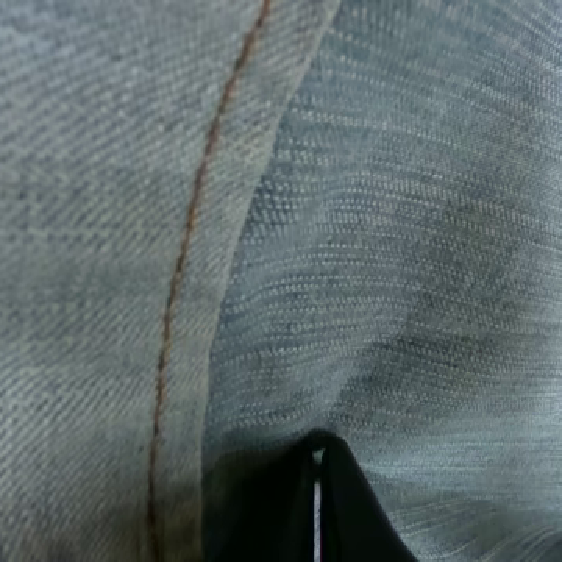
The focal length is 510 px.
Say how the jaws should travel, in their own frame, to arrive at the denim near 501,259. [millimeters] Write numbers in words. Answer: Thirty-six millimetres to the right, thirty-three millimetres up and nineteen millimetres forward
